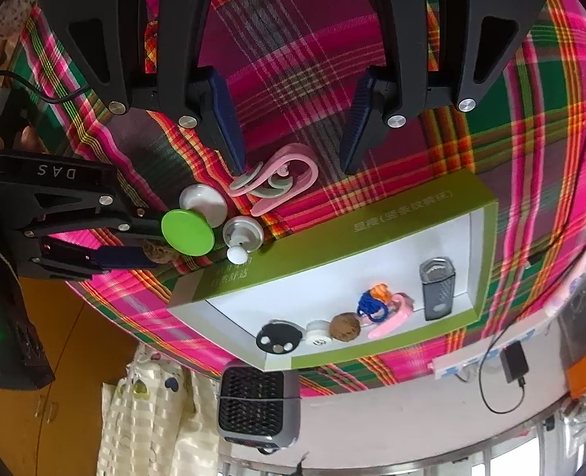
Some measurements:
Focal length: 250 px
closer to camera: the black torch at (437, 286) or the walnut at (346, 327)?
The black torch
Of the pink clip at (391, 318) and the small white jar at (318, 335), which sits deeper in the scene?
The small white jar
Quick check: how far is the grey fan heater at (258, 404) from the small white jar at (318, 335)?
141 millimetres
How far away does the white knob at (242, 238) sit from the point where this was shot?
142 millimetres
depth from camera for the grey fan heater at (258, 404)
257 millimetres
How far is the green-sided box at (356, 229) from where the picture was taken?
131 millimetres
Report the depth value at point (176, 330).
285 millimetres
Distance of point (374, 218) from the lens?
130 millimetres
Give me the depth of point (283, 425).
233 millimetres
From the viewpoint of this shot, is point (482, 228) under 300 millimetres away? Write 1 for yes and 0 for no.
1
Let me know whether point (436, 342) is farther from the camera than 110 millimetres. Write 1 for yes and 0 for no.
1
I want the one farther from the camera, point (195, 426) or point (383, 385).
Point (195, 426)
